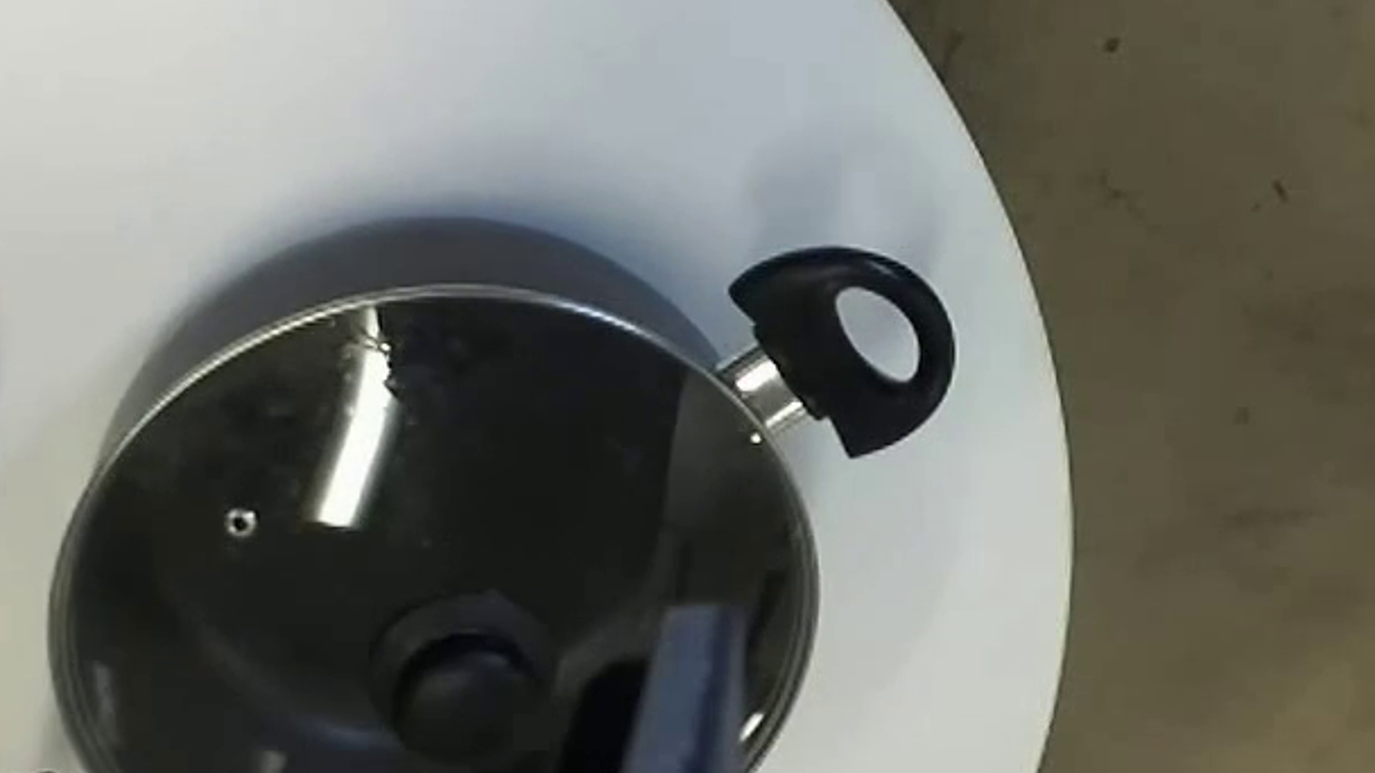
(1) If I want to set a napkin beside the lid at (x=408, y=520) on the side away from the pot handle at (x=790, y=290), which side of the lid at (x=408, y=520) is that in the image, left or right?
[a] left [b] right
Solution: a
(2) Placing cropped thumbnails of the lid at (x=408, y=520) and the pot handle at (x=790, y=290) side by side in their original left-to-right order, which would be at the right end, the pot handle at (x=790, y=290) or the lid at (x=408, y=520)?
[a] the lid [b] the pot handle
Solution: b
